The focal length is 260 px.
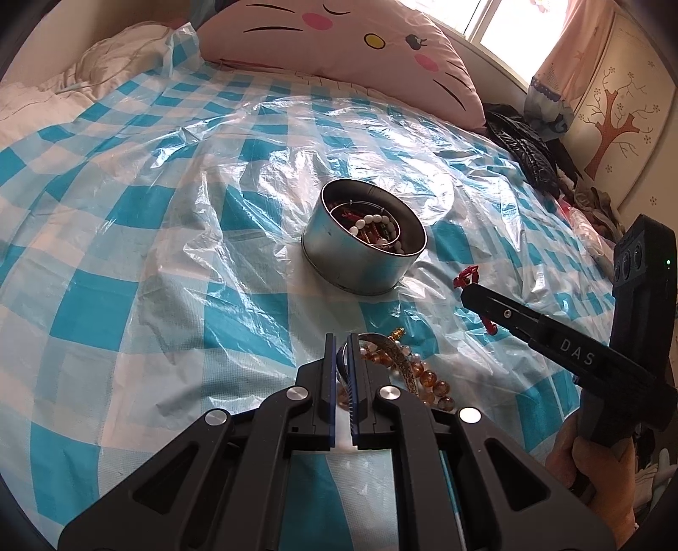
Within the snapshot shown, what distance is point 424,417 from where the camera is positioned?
0.07 m

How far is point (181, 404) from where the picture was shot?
93mm

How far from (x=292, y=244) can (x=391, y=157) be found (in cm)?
29.9

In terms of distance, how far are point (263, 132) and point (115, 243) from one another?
0.27 m

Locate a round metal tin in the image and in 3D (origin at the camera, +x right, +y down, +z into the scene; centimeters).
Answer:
(360, 267), at (1.8, -0.6, 19.0)

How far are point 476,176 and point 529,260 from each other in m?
0.29

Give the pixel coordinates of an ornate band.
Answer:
(394,356)

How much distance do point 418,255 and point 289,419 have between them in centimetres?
15.7

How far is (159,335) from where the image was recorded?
118mm

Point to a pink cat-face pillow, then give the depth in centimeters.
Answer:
(339,51), 59.4 centimeters

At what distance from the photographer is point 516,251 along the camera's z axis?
314mm

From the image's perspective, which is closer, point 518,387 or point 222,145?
point 518,387

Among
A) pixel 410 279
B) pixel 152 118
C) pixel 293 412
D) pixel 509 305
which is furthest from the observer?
pixel 152 118

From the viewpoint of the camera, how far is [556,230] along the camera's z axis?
20.71 inches

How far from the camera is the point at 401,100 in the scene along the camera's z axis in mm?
720

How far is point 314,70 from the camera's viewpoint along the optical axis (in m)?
0.65

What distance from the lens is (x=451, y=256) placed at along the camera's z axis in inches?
10.82

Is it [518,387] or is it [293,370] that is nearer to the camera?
[293,370]

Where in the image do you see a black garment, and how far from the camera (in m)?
(526,157), 0.725 m

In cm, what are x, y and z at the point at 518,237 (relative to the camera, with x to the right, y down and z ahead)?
(28.7, -6.1, 33.9)

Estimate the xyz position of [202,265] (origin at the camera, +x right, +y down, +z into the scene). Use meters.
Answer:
(-0.091, -0.008, 0.162)

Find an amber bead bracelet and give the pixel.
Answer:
(432, 384)
